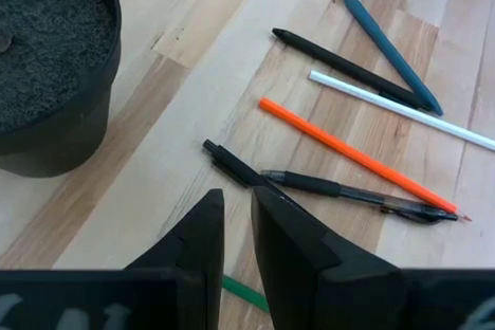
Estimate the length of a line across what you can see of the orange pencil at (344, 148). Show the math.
Real size: about 17.5 cm
Edges: (261, 101), (469, 220)
Apparent size = sqrt((469 - 261)^2 + (220 - 101)^2) = 240 px
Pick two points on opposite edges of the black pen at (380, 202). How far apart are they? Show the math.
Real size: about 14.3 cm
Edges: (261, 172), (454, 221)
Apparent size = sqrt((454 - 261)^2 + (221 - 172)^2) = 199 px
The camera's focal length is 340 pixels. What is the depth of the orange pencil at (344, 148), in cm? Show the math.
Depth = focal length * real size / apparent size = 340 * 17.5 / 240 = 24.8 cm
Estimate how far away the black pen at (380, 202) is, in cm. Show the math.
Depth = focal length * real size / apparent size = 340 * 14.3 / 199 = 24.4 cm
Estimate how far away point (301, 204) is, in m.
0.238
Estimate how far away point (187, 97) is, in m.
0.264
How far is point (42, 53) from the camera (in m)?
0.167
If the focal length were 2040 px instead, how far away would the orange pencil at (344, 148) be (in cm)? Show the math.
Depth = focal length * real size / apparent size = 2040 * 17.5 / 240 = 148.8 cm
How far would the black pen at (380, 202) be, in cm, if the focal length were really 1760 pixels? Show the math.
Depth = focal length * real size / apparent size = 1760 * 14.3 / 199 = 126.5 cm
